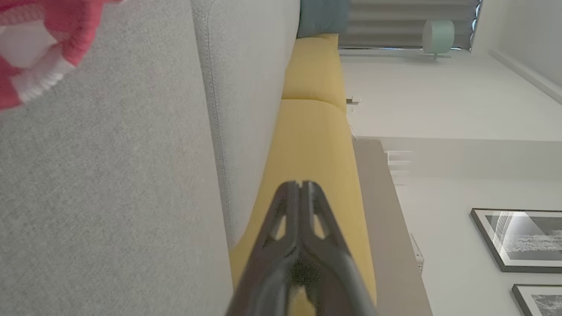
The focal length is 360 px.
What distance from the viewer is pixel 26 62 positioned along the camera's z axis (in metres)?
0.159

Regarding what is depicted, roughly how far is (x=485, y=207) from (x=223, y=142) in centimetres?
179.6

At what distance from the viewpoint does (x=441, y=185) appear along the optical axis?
212.9cm

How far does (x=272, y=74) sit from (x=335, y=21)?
189.6 cm

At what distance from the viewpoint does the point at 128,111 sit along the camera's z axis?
9.52 inches

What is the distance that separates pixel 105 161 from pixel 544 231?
211.6cm

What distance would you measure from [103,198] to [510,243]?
192.8cm

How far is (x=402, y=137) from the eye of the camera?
2.077 metres

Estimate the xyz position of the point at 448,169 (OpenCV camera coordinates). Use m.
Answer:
(1.014, 0.067, 2.153)

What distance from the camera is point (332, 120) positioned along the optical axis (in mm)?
1564

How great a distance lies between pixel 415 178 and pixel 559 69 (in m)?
1.676

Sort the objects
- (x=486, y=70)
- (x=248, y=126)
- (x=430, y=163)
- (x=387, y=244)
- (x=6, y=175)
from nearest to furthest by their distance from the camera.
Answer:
1. (x=6, y=175)
2. (x=248, y=126)
3. (x=387, y=244)
4. (x=430, y=163)
5. (x=486, y=70)

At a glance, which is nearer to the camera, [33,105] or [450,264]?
[33,105]

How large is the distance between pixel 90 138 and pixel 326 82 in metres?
1.776

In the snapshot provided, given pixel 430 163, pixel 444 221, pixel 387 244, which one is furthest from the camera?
pixel 430 163

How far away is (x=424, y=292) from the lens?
3.821ft

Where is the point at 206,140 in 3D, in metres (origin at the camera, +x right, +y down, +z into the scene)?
(-0.087, -0.021, 0.432)

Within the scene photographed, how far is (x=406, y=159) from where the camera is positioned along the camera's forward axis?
2124 millimetres

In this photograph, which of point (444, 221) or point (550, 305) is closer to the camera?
point (550, 305)

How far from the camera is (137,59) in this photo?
25.2 cm

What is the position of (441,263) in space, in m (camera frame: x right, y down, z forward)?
(0.729, 0.479, 1.607)

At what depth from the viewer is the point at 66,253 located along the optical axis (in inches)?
7.37

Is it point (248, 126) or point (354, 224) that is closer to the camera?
point (248, 126)
